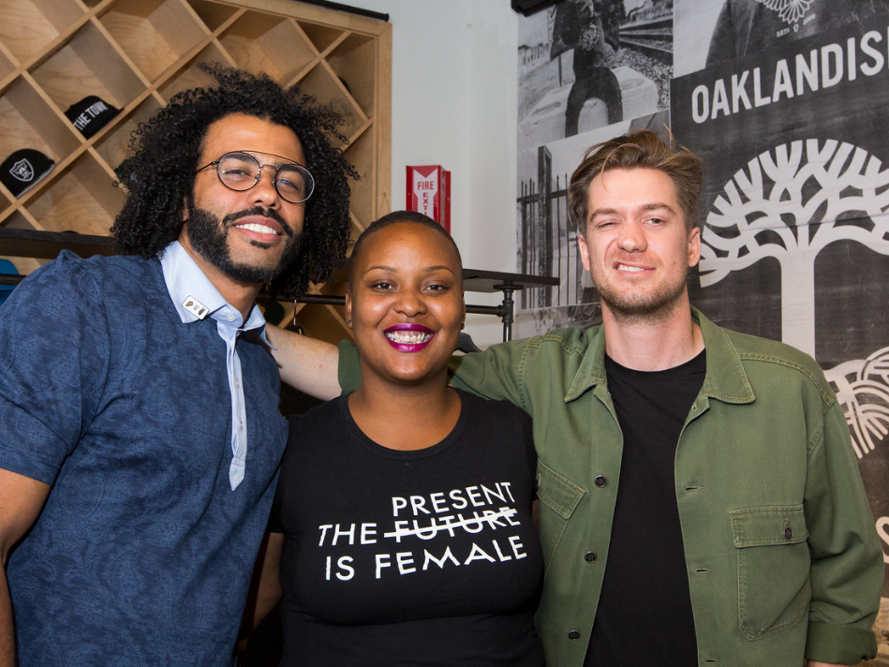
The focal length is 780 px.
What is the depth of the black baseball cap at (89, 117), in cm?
304.7
